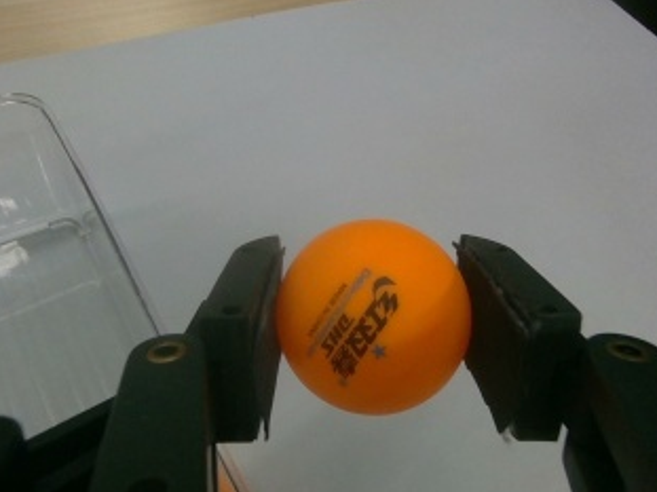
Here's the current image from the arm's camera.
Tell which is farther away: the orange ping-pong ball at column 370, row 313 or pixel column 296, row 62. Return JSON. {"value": "pixel column 296, row 62"}
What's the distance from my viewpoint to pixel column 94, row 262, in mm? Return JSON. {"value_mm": 214}
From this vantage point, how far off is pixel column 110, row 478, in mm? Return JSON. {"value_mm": 48}
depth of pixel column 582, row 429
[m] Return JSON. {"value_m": 0.067}
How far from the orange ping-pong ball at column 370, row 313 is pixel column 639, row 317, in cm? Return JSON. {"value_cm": 26.9}
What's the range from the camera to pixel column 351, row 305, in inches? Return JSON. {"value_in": 3.2}
